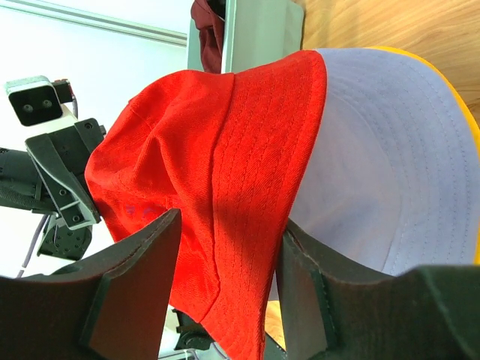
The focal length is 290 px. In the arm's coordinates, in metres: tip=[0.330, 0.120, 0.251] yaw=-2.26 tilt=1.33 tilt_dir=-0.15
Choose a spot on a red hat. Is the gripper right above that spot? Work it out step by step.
Red hat: pixel (259, 119)
Spot straight below the gripper: (225, 216)
Error right in the picture ≈ 0.019 m
Error up in the picture ≈ 0.047 m
Picture right, in the arm's axes = (cos(yaw), sin(yaw)) = (cos(-2.26), sin(-2.26)) = (-0.636, -0.772)
Picture up, in the arm's axes = (-sin(yaw), cos(yaw)) = (0.772, -0.636)
Move = error right × picture right + error up × picture up = 0.019 × (-0.636, -0.772) + 0.047 × (0.772, -0.636) = (0.024, -0.045) m
New position = tip + move = (0.330, 0.120) + (0.024, -0.045) = (0.354, 0.075) m
Length of the move = √(0.024² + (-0.045)²) = 0.051 m
Lined up (within 0.02 m)? 0.051 ≥ 0.02, so no
